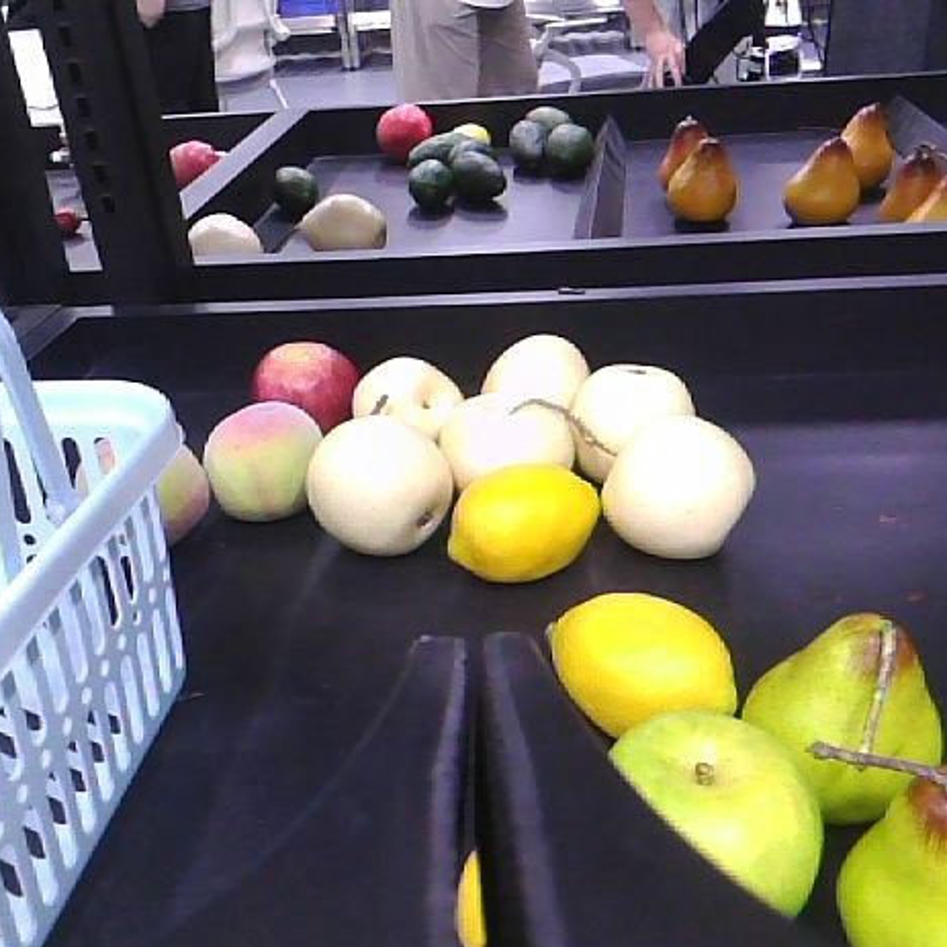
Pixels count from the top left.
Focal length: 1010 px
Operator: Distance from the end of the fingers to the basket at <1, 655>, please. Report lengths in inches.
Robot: 9.9
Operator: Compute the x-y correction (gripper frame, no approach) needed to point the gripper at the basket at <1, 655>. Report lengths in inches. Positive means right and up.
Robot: -5.7, -4.0
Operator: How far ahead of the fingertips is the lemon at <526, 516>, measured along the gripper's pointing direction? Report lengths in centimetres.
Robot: 39.8
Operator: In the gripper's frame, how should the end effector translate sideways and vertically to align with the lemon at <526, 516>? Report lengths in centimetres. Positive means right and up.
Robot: 3.7, -15.5
